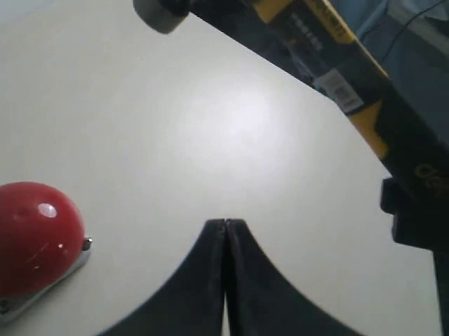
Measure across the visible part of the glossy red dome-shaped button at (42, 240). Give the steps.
Actual size ≈ 8.1 cm
Edges: (42, 184), (42, 289)
Size in pixels = 289 - 184 = 105 px
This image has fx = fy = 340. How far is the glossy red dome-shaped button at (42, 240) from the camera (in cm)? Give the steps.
Distance from the camera = focal length × actual size / size in pixels = 340 × 8.1 / 105 = 26.2 cm
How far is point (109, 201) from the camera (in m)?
0.36
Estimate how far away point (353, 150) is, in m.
0.60
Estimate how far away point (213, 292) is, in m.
0.07
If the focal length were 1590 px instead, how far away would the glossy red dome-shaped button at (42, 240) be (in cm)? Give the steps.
Distance from the camera = focal length × actual size / size in pixels = 1590 × 8.1 / 105 = 122.7 cm
